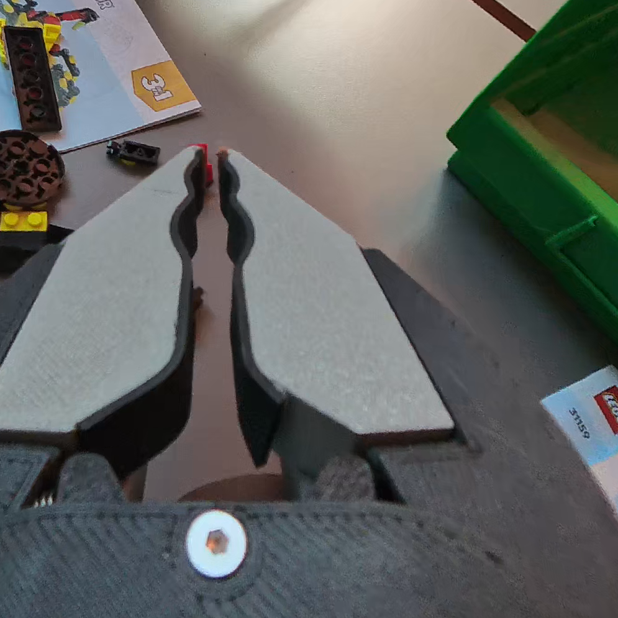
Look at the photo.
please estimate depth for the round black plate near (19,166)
Approximately 0.168 m.
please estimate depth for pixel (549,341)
Approximately 0.248 m.
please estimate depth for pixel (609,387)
Approximately 0.246 m.
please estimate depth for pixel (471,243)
Approximately 0.252 m.
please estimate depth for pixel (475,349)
Approximately 0.085 m.
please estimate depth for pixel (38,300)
Approximately 0.078 m.
